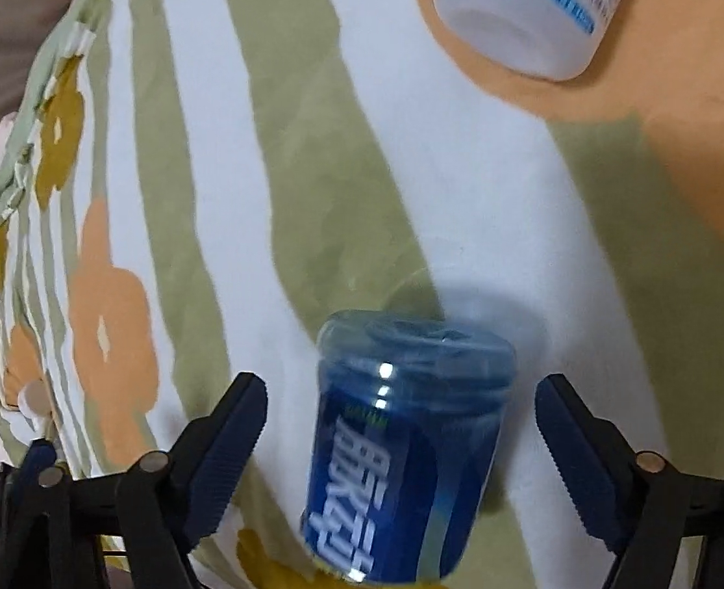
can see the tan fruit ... N
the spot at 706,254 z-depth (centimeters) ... 8.4
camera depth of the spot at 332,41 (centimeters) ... 16.2
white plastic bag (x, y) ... no white plastic bag visible
